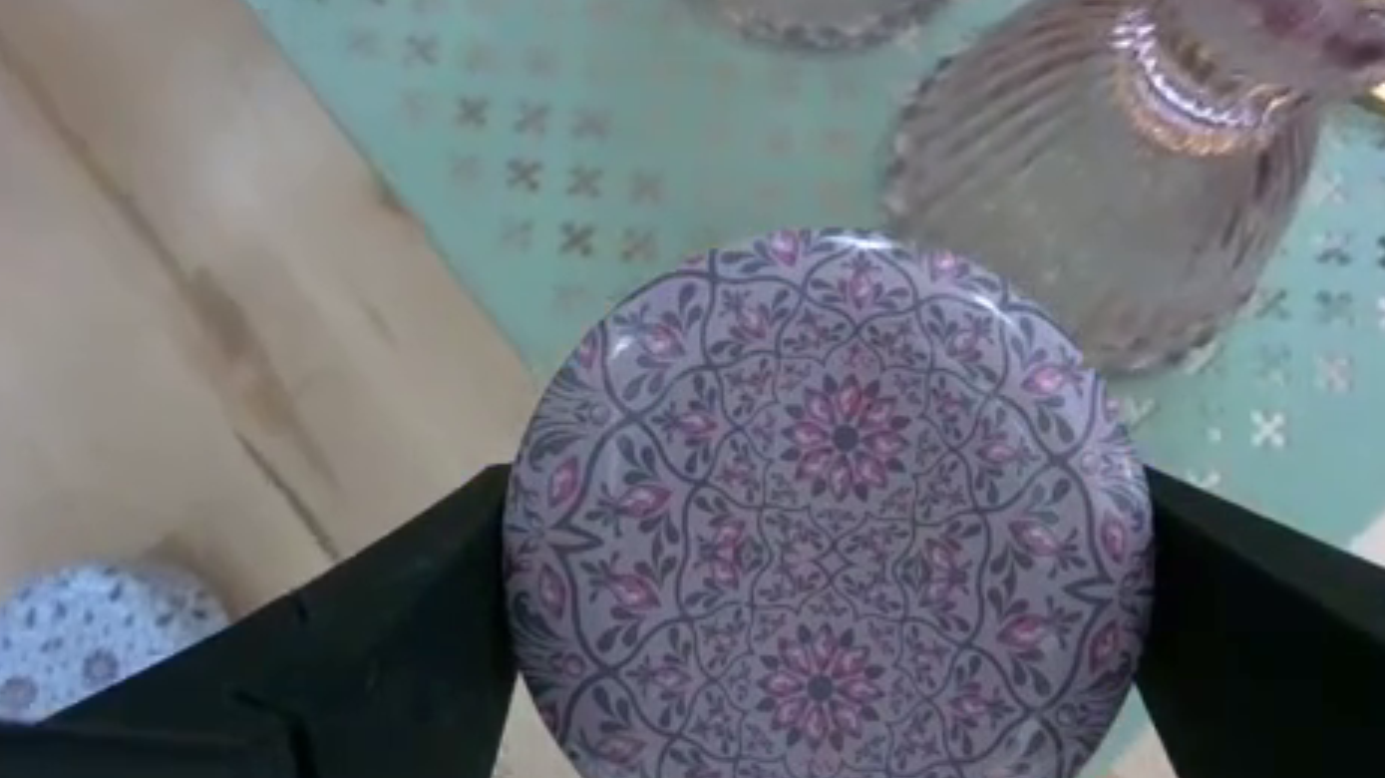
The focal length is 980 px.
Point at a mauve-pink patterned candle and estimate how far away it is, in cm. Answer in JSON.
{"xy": [833, 552], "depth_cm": 8.6}
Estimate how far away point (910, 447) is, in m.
0.09
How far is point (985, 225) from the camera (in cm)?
16.5
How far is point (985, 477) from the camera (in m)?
0.09
